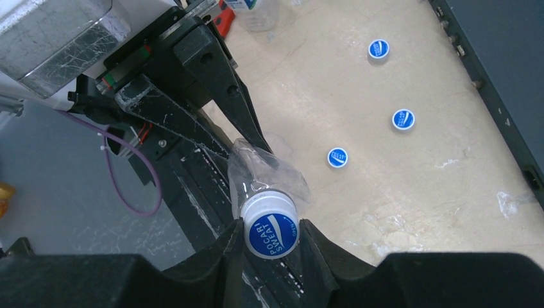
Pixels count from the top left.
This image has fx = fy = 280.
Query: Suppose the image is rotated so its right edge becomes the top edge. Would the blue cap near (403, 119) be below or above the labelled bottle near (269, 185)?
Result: above
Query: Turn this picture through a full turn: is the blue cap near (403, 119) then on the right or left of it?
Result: right
